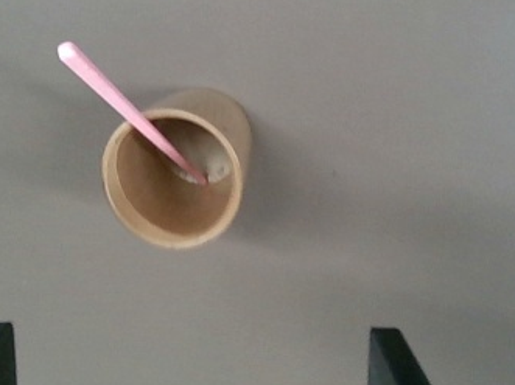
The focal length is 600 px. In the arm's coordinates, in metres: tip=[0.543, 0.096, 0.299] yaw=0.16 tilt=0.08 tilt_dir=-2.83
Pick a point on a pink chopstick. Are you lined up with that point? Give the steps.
Pink chopstick: pixel (69, 53)
Going straight down, the gripper lands at: (240, 182)
Offset right in the picture ≈ -0.066 m
Offset up in the picture ≈ 0.076 m
Picture right, in the arm's axes = (cos(yaw), sin(yaw)) = (cos(0.16), sin(0.16)) = (0.987, 0.159)
Picture up, in the arm's axes = (-sin(yaw), cos(yaw)) = (-0.159, 0.987)
Move = offset right * picture right + offset up * picture up = -0.066 * (0.987, 0.159) + 0.076 * (-0.159, 0.987) = (-0.077, 0.065) m
Target = tip + move = (0.543, 0.096) + (-0.077, 0.065) = (0.466, 0.161) m
Distance to move = sqrt((-0.077)^2 + 0.065^2) = 0.101 m
Lined up (within 0.02 m)? 0.101 >= 0.02, so no
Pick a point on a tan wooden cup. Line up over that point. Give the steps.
Tan wooden cup: pixel (176, 213)
Going straight down, the gripper lands at: (240, 182)
Offset right in the picture ≈ -0.044 m
Offset up in the picture ≈ -0.030 m
Picture right, in the arm's axes = (cos(yaw), sin(yaw)) = (cos(0.16), sin(0.16)) = (0.987, 0.159)
Picture up, in the arm's axes = (-sin(yaw), cos(yaw)) = (-0.159, 0.987)
Move = offset right * picture right + offset up * picture up = -0.044 * (0.987, 0.159) + (-0.030) * (-0.159, 0.987) = (-0.039, -0.037) m
Target = tip + move = (0.543, 0.096) + (-0.039, -0.037) = (0.504, 0.059) m
Distance to move = sqrt((-0.039)^2 + (-0.037)^2) = 0.054 m
Lined up to begin with (within 0.02 m)? 0.054 >= 0.02, so no
